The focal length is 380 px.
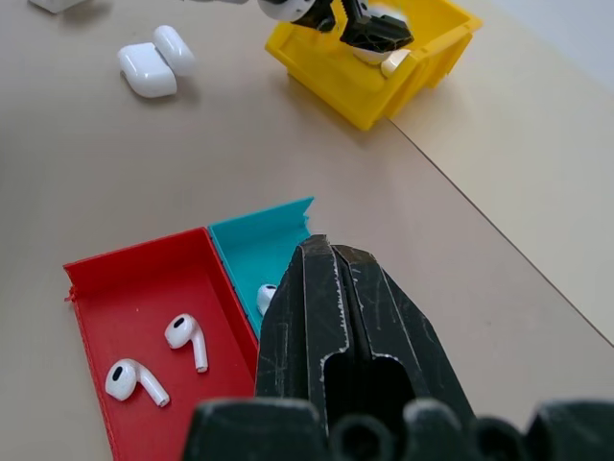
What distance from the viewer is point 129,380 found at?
6.85 inches

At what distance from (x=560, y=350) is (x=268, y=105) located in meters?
0.291

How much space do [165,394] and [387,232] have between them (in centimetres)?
18.0

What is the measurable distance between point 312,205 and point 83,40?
0.782ft

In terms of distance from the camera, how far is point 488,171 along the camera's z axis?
1.161 feet

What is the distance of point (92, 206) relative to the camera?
23.1 cm

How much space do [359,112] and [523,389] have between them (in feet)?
0.770

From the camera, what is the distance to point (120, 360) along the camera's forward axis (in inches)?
7.05

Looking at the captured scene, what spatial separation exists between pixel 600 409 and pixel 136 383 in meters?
0.188

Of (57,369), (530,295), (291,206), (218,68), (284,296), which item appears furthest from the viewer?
(218,68)

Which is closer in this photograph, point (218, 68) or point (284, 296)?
point (284, 296)

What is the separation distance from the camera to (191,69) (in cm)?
30.2

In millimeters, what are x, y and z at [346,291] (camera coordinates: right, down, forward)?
(8, 11, 71)

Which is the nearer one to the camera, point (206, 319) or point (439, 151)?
point (206, 319)

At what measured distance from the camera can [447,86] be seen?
0.421 meters

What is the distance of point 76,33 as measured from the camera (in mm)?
317

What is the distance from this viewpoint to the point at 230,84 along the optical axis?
1.084 feet

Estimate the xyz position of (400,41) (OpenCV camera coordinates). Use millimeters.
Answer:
(78, -150, 301)

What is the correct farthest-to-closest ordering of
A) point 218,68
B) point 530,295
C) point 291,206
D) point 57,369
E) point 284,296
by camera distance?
point 218,68
point 530,295
point 291,206
point 57,369
point 284,296

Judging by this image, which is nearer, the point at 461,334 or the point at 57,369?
the point at 57,369

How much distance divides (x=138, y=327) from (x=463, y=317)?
0.669 ft

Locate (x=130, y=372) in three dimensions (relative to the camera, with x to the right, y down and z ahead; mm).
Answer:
(-80, 66, 175)

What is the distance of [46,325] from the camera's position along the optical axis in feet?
0.621
